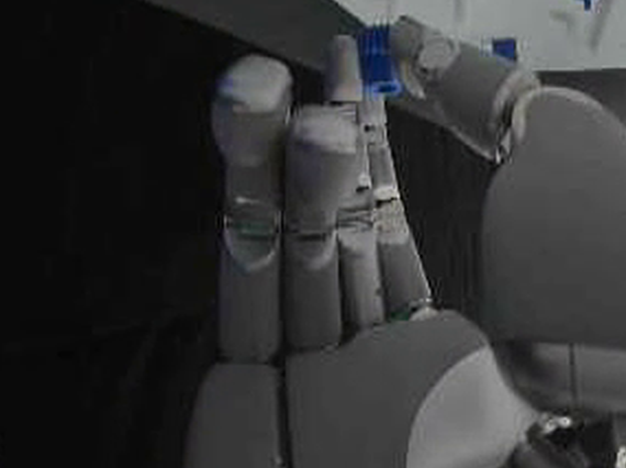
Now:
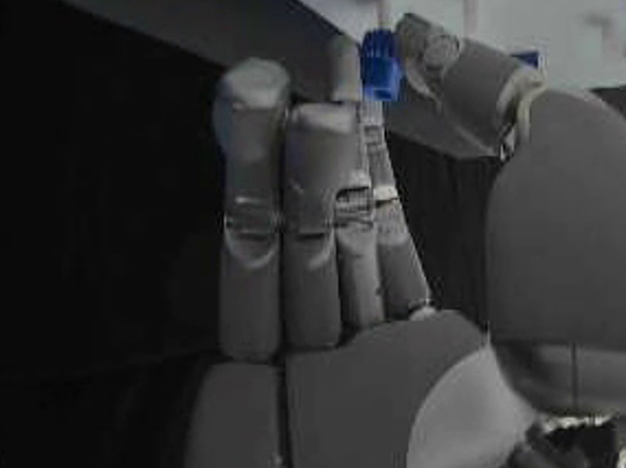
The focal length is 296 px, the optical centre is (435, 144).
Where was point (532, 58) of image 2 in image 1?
[511, 45]
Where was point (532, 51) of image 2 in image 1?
[510, 39]
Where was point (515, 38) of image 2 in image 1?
[496, 29]
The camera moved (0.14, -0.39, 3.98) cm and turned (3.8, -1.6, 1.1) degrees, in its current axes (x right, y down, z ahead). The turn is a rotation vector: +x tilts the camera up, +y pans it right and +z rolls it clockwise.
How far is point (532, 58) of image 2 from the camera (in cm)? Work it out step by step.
Match in image 1: (511, 45)
Lens distortion: too large to triangulate
Depth by eye ≈ 17.8 cm
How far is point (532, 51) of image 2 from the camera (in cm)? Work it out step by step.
Match in image 1: (510, 39)
Lens distortion: too large to triangulate
Depth by eye ≈ 18.0 cm
